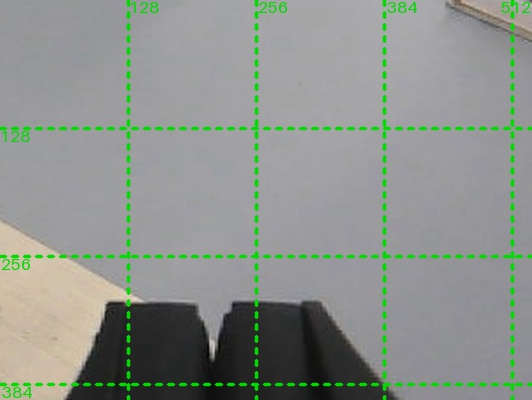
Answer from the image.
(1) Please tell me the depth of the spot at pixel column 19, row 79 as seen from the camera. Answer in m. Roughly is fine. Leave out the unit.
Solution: 1.8
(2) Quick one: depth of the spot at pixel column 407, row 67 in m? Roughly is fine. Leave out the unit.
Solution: 2.2
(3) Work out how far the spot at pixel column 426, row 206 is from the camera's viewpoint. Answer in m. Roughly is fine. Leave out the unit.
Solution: 1.8
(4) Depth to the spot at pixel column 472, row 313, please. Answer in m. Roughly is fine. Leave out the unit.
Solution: 1.6
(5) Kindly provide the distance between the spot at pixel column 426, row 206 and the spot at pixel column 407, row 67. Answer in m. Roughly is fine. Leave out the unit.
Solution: 0.6
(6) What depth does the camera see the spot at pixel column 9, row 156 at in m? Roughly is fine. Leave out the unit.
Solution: 1.6
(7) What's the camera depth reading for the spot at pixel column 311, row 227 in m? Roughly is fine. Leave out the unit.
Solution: 1.7
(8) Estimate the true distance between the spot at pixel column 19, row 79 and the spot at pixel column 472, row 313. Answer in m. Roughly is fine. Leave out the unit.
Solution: 1.0
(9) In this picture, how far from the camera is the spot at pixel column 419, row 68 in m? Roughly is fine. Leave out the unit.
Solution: 2.3
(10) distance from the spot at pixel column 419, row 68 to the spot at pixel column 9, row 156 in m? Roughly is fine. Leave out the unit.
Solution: 1.1
